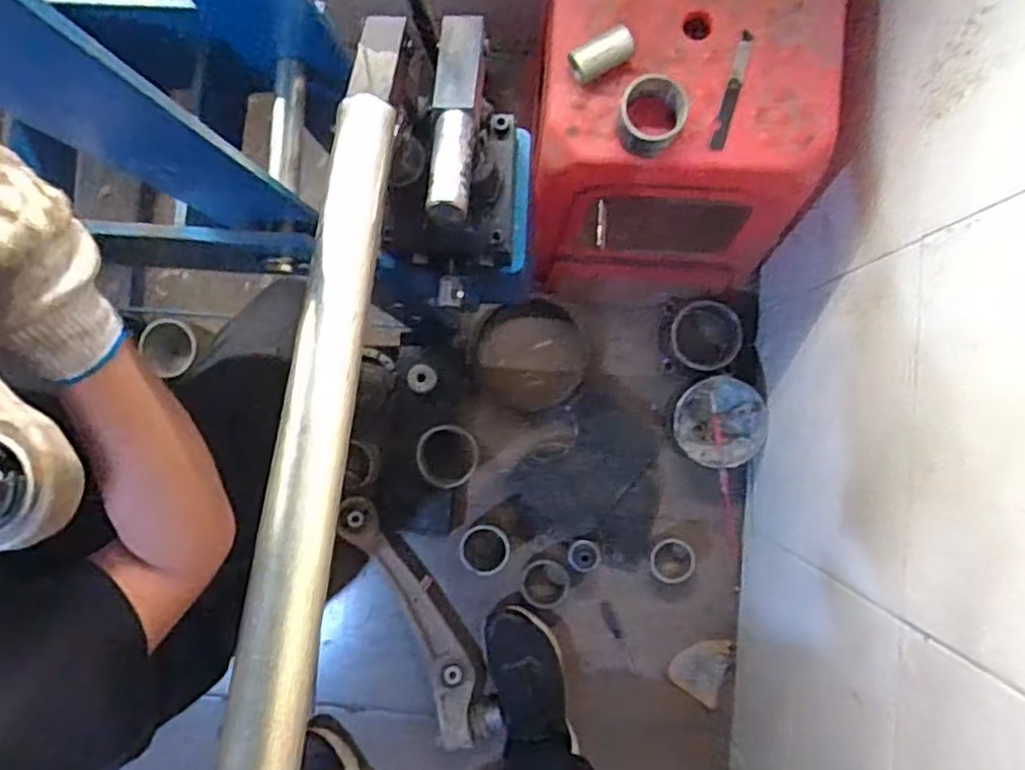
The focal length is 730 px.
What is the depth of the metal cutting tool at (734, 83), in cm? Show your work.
Edges: (749, 31), (715, 150)
Real size across the line of sight ≈ 11.6 cm
Size in pixels = √((749 - 715)² + (150 - 31)²) = 124 px
Depth = focal length · real size / size in pixels = 730 · 11.6 / 124 = 68.3 cm
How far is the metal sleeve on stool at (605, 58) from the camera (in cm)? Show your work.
Edges: (571, 71), (632, 36)
Real size across the line of sight ≈ 6.5 cm
Size in pixels = √((632 - 571)² + (71 - 36)²) = 70 px
Depth = focal length · real size / size in pixels = 730 · 6.5 / 70 = 67.8 cm
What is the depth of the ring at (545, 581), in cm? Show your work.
Edges: (545, 558), (545, 609)
Real size across the line of sight ≈ 7.5 cm
Size in pixels = 609 - 558 = 51 px
Depth = focal length · real size / size in pixels = 730 · 7.5 / 51 = 107.4 cm
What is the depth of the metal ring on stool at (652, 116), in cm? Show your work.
Edges: (652, 73), (652, 157)
Real size across the line of sight ≈ 7.6 cm
Size in pixels = 157 - 73 = 84 px
Depth = focal length · real size / size in pixels = 730 · 7.6 / 84 = 66.0 cm
